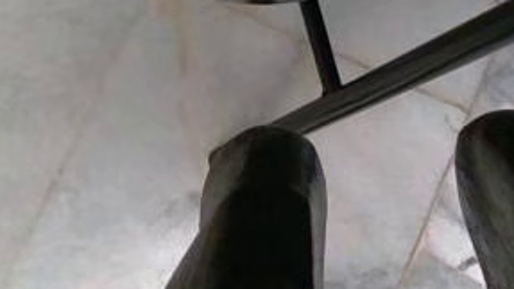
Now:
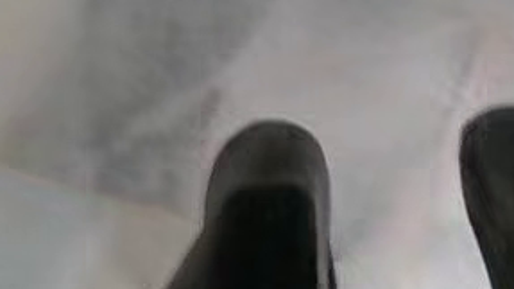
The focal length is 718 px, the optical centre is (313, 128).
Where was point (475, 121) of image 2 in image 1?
on the gripper
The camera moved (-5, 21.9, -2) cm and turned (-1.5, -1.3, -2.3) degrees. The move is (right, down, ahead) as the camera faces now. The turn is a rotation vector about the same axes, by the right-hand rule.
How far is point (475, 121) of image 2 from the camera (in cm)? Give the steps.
In image 1: it moves with the camera, so can't triangulate
Depth by eye ≈ 9.9 cm
